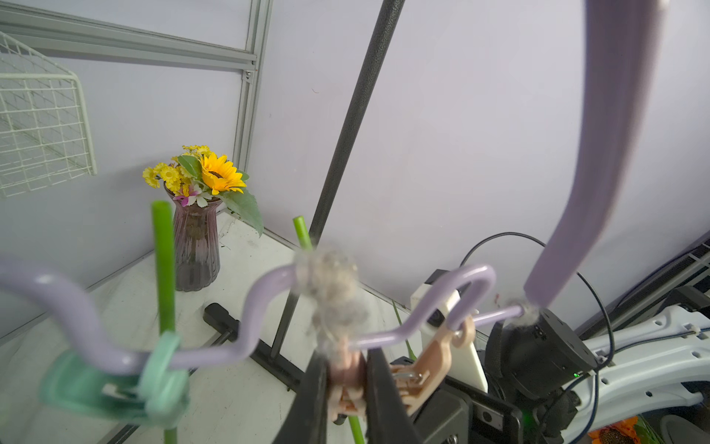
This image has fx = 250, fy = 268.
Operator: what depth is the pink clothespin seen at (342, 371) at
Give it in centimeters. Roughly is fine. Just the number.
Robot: 8
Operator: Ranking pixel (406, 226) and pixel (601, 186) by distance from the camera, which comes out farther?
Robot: pixel (406, 226)
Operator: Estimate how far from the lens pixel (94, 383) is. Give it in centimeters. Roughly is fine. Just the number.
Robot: 8
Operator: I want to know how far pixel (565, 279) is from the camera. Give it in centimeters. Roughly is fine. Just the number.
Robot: 9
